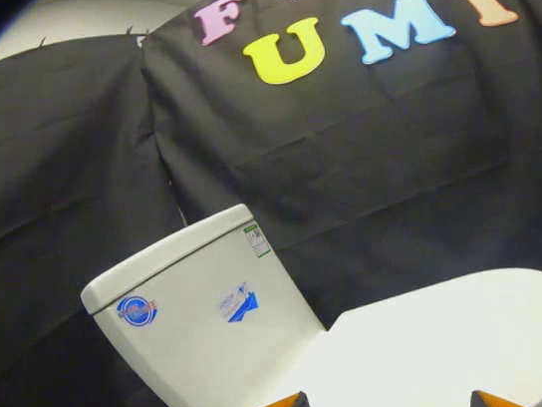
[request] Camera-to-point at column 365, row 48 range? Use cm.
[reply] 104.6 cm
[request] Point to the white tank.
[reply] column 198, row 310
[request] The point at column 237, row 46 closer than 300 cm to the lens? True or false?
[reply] true
